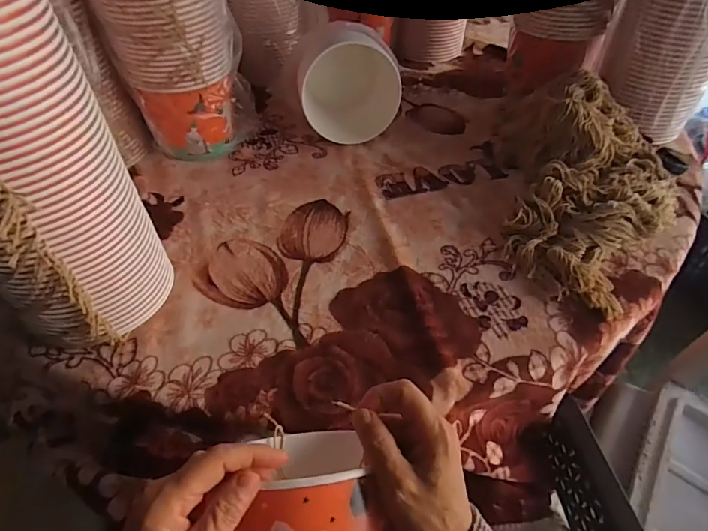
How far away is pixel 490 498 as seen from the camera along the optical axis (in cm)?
47.0

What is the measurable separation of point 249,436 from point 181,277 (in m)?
0.232

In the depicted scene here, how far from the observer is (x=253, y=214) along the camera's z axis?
63.7 cm

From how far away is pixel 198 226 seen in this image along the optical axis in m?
0.622

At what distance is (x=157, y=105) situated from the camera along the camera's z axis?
658mm

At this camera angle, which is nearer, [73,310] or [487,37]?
[73,310]

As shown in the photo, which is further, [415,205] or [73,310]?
[415,205]

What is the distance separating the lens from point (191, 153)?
73.1 cm

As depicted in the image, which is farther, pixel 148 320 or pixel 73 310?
pixel 148 320

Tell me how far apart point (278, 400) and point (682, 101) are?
75.7 cm

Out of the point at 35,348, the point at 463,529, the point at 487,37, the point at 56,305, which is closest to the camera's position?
the point at 463,529

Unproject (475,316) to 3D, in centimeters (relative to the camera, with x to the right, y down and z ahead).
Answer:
(14.2, 6.0, 50.1)

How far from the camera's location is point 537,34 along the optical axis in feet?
2.573

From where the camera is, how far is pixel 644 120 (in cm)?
70.6

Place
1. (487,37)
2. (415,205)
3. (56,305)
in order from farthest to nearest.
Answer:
(487,37) → (415,205) → (56,305)

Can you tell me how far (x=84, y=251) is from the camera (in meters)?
0.424

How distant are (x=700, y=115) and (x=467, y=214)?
183.9 centimetres

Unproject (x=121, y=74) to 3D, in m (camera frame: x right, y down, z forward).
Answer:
(-0.346, -0.284, 0.639)

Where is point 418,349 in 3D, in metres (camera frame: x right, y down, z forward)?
(0.069, 0.091, 0.466)

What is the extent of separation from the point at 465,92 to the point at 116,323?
75.9 centimetres

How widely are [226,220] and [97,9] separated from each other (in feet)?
1.050

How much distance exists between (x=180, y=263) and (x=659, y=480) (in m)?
0.793

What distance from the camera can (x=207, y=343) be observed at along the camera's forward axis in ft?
1.585
